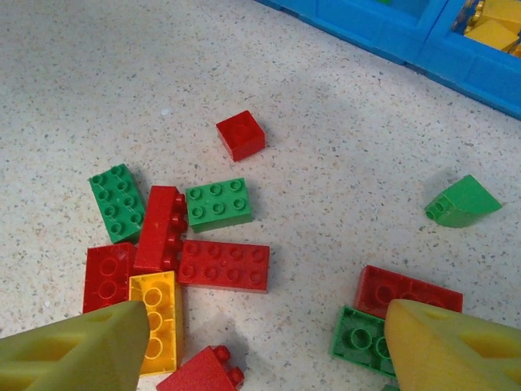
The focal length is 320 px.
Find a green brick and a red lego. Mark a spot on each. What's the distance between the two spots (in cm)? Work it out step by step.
Green brick: pixel (120, 201), depth ≈ 25.2 cm
Red lego: pixel (234, 266), depth ≈ 22.6 cm
Offset across the image ≈ 10.3 cm
Depth offset = 25.2 - 22.6 = 2.6 cm
Straight-line distance = sqrt(offset across the image^2 + depth offset^2) = sqrt(10.3^2 + 2.6^2) = 10.6 cm
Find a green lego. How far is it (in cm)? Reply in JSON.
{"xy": [466, 201], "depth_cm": 22.6}
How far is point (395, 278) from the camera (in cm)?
21.5
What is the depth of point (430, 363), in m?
0.070
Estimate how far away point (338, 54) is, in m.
0.334
